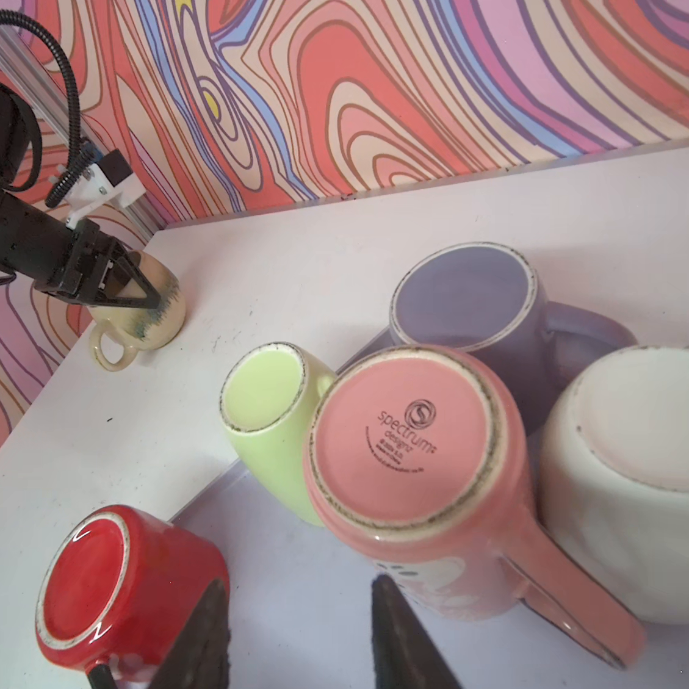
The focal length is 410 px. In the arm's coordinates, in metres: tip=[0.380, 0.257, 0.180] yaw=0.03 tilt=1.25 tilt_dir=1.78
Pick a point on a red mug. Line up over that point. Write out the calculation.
Red mug: at (130, 573)
Going straight down, the gripper lands at: (441, 682)
Error right in the picture ≈ -0.139 m
Error up in the picture ≈ 0.046 m
Picture right, in the arm's axes = (cos(yaw), sin(yaw)) = (cos(0.03), sin(0.03)) = (1.000, 0.030)
Picture up, in the arm's axes = (-sin(yaw), cos(yaw)) = (-0.030, 1.000)
Move = error right · picture right + error up · picture up = -0.139 · (1.000, 0.030) + 0.046 · (-0.030, 1.000) = (-0.140, 0.042) m
Target = tip + move = (0.380, 0.257) + (-0.140, 0.042) = (0.240, 0.299) m
Length of the move = √((-0.140)² + 0.042²) = 0.146 m
Lined up before moving (within 0.02 m)? 0.146 ≥ 0.02, so no
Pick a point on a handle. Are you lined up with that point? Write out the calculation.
Handle: at (97, 329)
Going straight down, the gripper lands at: (441, 682)
Error right in the picture ≈ -0.273 m
Error up in the picture ≈ 0.297 m
Picture right, in the arm's axes = (cos(yaw), sin(yaw)) = (cos(0.03), sin(0.03)) = (1.000, 0.030)
Picture up, in the arm's axes = (-sin(yaw), cos(yaw)) = (-0.030, 1.000)
Move = error right · picture right + error up · picture up = -0.273 · (1.000, 0.030) + 0.297 · (-0.030, 1.000) = (-0.282, 0.289) m
Target = tip + move = (0.380, 0.257) + (-0.282, 0.289) = (0.098, 0.546) m
Length of the move = √((-0.282)² + 0.289²) = 0.404 m
Lined up (within 0.02 m)? 0.404 ≥ 0.02, so no
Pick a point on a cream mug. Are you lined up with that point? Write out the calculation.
Cream mug: at (142, 329)
Going straight down, the gripper lands at: (441, 682)
Error right in the picture ≈ -0.240 m
Error up in the picture ≈ 0.307 m
Picture right, in the arm's axes = (cos(yaw), sin(yaw)) = (cos(0.03), sin(0.03)) = (1.000, 0.030)
Picture up, in the arm's axes = (-sin(yaw), cos(yaw)) = (-0.030, 1.000)
Move = error right · picture right + error up · picture up = -0.240 · (1.000, 0.030) + 0.307 · (-0.030, 1.000) = (-0.249, 0.300) m
Target = tip + move = (0.380, 0.257) + (-0.249, 0.300) = (0.131, 0.557) m
Length of the move = √((-0.249)² + 0.300²) = 0.390 m
Lined up (within 0.02 m)? 0.390 ≥ 0.02, so no
